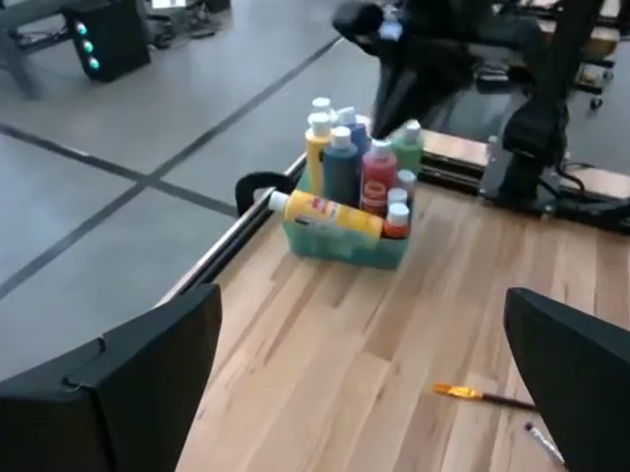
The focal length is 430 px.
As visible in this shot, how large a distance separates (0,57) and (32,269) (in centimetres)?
205.3

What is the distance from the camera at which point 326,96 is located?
302.9 cm

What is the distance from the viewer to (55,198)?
2.214m

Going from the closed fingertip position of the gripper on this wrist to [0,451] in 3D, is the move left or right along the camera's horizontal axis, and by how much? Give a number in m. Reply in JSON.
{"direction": "left", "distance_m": 0.046}

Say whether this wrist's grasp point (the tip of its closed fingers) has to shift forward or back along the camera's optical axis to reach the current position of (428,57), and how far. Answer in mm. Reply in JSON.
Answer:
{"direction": "forward", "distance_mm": 211}

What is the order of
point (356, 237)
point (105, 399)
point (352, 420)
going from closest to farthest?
point (105, 399), point (352, 420), point (356, 237)

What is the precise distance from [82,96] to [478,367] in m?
3.390

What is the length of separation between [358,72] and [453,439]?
322.2 cm

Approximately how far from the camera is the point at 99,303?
1.691 metres

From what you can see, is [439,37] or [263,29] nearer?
[439,37]

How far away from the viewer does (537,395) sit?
0.300 ft

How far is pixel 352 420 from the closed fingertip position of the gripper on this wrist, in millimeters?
402

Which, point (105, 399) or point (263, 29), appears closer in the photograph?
point (105, 399)

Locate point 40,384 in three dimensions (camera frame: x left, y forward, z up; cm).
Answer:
(4.0, 6.2, -2.2)

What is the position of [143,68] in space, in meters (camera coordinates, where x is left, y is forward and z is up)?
(1.370, 3.436, 1.341)

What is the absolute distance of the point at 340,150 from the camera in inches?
23.97

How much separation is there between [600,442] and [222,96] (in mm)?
3240

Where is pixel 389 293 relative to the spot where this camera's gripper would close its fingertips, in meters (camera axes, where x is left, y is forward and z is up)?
(-0.092, 0.488, -0.060)

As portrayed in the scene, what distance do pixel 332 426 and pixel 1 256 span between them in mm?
2027

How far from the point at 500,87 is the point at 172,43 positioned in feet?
9.327

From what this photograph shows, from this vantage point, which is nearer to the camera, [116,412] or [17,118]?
[116,412]

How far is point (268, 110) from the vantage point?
2.875 metres

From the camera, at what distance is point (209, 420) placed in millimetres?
470

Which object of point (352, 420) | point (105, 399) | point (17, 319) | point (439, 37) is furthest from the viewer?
point (17, 319)

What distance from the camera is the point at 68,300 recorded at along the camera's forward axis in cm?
170.7

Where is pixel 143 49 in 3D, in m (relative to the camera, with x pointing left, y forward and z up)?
(1.379, 3.457, 1.508)

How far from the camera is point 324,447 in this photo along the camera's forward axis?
1.461 ft
